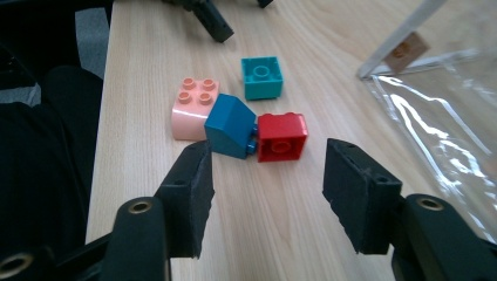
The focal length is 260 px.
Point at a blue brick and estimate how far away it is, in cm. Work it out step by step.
Position in the image: (231, 124)
Edges: (225, 153), (240, 100)
Apparent size = √((240 - 225)² + (153 - 100)²) = 55 px
Real size ≈ 4.0 cm
Depth = focal length · real size / apparent size = 260 · 4.0 / 55 = 18.9 cm
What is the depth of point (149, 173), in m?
0.183
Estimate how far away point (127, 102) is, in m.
0.220
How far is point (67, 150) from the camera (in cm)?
22.8
